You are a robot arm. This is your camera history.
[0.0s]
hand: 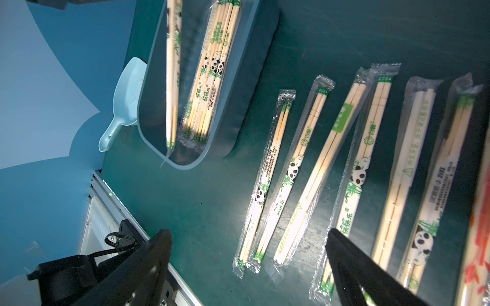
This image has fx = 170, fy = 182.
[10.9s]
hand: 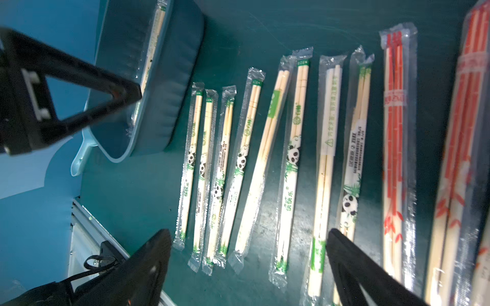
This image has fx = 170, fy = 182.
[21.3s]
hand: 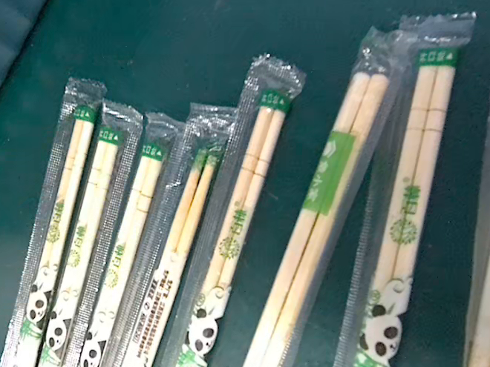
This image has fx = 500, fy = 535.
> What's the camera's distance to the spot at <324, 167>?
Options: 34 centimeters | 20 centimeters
20 centimeters
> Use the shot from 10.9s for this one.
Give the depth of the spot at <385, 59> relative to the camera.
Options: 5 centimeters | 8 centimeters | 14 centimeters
14 centimeters
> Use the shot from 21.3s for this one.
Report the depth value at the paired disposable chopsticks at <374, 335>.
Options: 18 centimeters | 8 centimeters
18 centimeters
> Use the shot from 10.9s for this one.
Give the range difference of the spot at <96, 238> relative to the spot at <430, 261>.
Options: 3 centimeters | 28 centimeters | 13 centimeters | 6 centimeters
28 centimeters
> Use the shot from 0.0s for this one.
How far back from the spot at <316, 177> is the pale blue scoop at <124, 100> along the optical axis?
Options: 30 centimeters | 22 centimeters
22 centimeters
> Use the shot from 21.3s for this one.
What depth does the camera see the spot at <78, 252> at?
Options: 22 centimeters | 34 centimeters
22 centimeters
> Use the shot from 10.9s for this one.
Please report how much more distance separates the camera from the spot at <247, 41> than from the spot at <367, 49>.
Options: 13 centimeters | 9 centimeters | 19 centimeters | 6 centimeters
6 centimeters
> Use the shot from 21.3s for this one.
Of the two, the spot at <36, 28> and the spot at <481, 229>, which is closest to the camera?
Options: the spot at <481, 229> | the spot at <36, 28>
the spot at <481, 229>
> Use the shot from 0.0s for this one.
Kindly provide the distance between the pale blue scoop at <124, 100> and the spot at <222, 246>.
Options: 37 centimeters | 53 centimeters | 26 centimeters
37 centimeters
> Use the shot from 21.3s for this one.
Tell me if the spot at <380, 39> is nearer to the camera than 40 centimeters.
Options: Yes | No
Yes
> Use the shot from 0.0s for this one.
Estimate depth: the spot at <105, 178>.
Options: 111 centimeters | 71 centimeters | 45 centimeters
45 centimeters
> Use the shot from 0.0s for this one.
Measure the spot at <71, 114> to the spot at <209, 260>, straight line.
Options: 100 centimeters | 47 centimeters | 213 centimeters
47 centimeters
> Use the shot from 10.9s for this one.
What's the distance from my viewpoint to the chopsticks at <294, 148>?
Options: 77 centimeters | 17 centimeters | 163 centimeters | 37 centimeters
17 centimeters
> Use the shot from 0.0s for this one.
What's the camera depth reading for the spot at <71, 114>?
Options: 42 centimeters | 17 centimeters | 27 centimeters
42 centimeters
